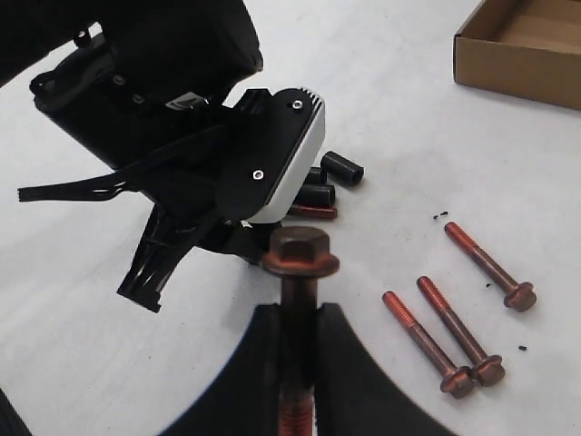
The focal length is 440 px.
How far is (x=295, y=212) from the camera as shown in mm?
350

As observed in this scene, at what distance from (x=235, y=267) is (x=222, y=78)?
190 millimetres

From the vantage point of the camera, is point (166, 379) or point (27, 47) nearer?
point (27, 47)

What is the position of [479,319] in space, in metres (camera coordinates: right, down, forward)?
(0.109, 0.075, 0.276)

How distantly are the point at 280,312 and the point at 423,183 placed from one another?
0.857ft

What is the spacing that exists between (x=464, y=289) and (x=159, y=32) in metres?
0.235

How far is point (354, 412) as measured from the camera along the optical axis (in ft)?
0.225

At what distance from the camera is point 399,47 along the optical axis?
0.451 metres

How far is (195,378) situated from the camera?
296 mm

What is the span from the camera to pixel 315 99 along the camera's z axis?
22.2 cm

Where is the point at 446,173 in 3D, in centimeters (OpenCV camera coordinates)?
(11.2, -1.8, 34.7)

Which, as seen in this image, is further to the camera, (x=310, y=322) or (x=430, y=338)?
(x=430, y=338)

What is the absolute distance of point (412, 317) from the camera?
0.282 metres

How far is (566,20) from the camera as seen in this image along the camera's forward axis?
1.320 feet

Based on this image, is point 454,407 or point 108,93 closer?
point 108,93

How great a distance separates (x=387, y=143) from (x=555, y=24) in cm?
19.1

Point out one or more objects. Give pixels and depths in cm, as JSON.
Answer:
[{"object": "rusty bolt", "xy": [300, 259], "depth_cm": 10.8}]

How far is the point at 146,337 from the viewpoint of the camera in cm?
32.3
